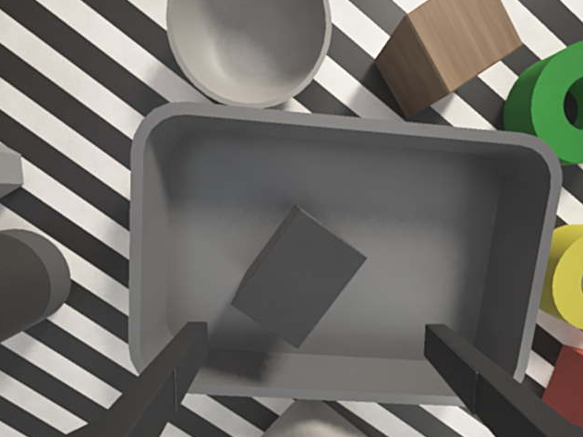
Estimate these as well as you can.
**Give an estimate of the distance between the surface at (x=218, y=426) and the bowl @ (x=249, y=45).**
Roughly 26.2 centimeters.

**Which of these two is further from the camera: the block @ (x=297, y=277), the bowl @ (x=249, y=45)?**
The bowl.

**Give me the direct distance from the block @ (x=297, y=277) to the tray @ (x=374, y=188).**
Roughly 8.4 centimeters.

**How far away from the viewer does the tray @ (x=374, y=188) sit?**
Roughly 16.8 centimeters.

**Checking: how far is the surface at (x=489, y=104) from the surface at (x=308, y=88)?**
Roughly 12.1 centimeters.

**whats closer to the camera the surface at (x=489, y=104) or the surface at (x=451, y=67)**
The surface at (x=451, y=67).

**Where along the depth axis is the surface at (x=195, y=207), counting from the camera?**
Roughly 16.5 centimeters.

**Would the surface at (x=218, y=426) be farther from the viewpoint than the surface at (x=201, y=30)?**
Yes.

